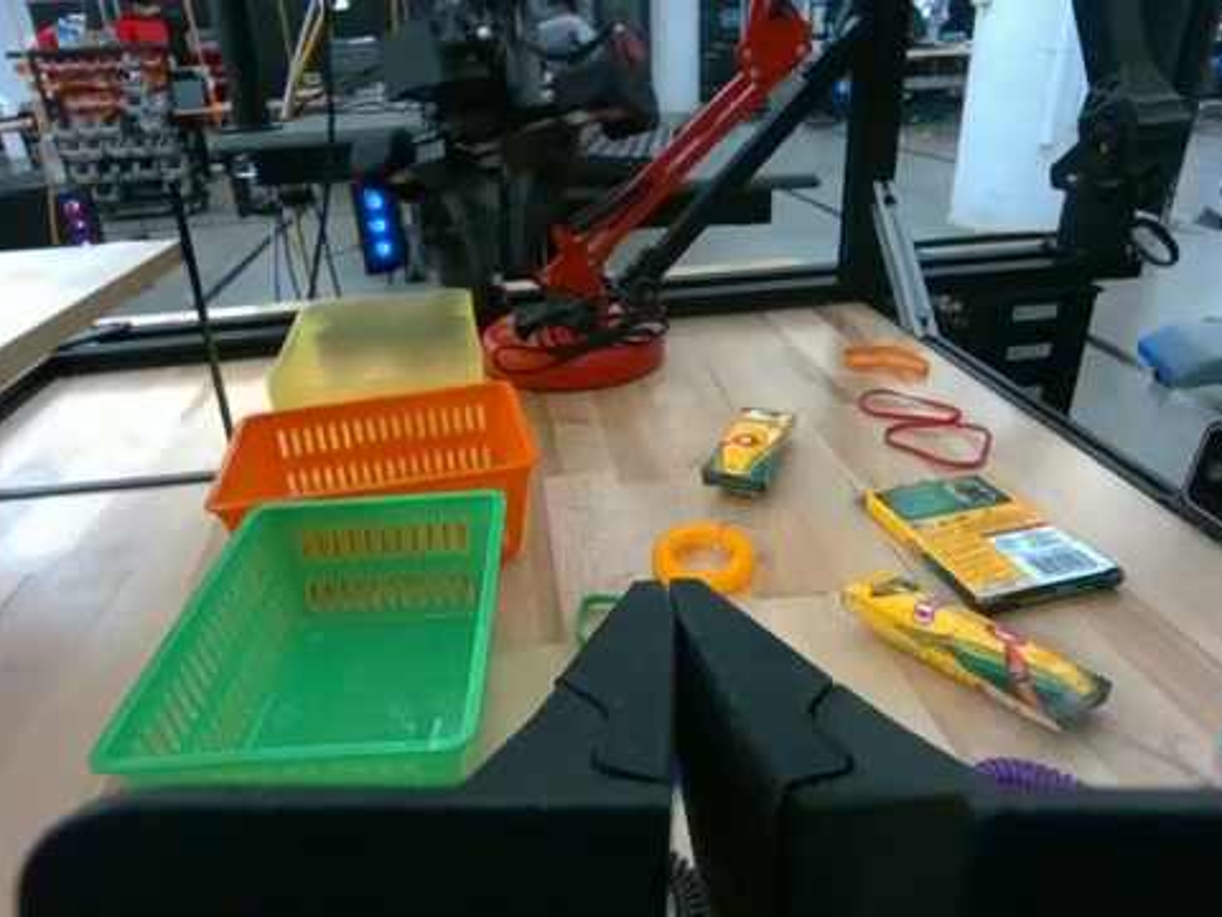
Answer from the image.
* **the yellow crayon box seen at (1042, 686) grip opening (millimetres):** 26
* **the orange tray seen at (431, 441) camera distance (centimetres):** 47.8
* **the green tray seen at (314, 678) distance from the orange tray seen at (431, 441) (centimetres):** 17.0
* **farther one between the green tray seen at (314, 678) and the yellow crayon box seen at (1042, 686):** green tray
